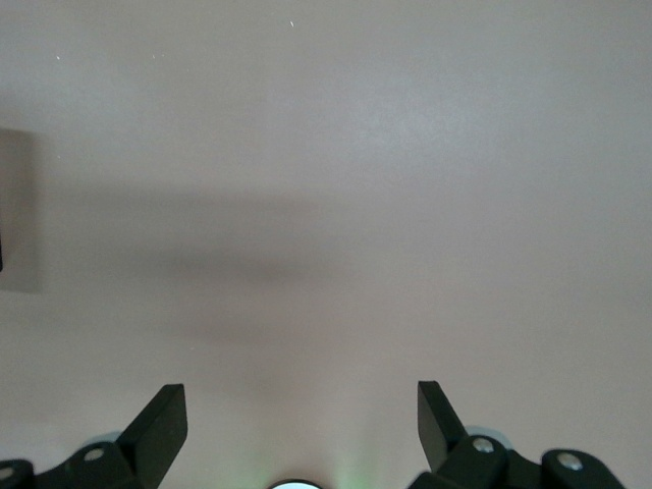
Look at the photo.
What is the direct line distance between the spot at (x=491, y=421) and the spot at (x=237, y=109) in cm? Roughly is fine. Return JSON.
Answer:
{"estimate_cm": 63}
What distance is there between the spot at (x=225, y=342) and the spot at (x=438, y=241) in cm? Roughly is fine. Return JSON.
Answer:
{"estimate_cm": 37}
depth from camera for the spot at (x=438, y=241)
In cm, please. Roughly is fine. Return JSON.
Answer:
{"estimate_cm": 59}
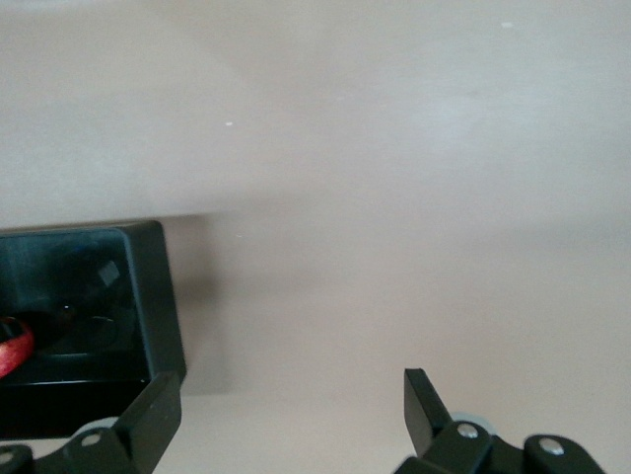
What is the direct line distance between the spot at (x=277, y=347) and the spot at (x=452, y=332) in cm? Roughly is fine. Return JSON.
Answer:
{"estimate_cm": 23}
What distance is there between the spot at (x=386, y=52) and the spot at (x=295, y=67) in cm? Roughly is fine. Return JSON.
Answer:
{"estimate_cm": 10}
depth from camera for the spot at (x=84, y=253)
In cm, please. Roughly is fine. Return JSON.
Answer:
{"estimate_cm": 47}
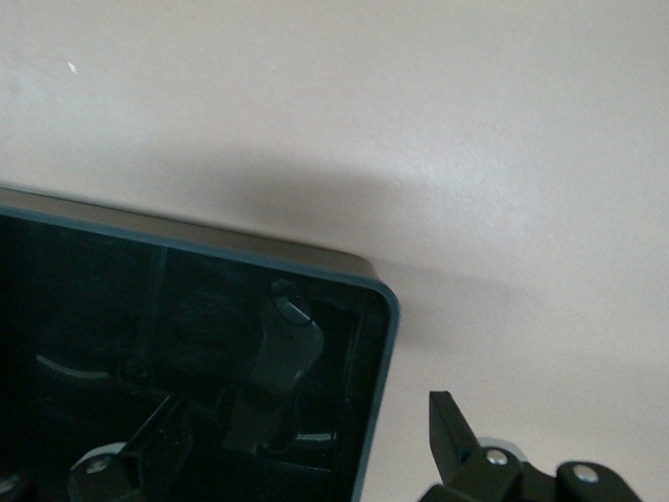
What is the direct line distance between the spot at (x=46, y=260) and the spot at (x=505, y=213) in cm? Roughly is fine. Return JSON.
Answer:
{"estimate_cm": 31}
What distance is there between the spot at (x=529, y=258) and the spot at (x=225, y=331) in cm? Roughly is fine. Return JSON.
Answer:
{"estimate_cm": 20}
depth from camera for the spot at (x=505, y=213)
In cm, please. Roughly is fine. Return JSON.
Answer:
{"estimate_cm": 25}
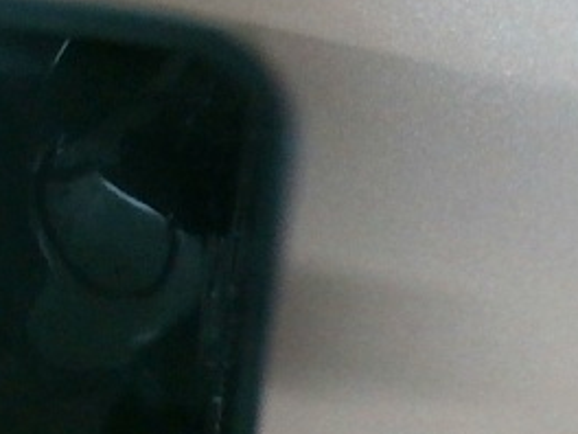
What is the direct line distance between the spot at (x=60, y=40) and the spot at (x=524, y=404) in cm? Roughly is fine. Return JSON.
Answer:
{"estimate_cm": 14}
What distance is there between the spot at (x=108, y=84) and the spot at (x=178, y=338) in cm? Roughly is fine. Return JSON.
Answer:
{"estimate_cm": 6}
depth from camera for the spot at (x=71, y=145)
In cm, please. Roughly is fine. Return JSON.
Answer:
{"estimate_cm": 19}
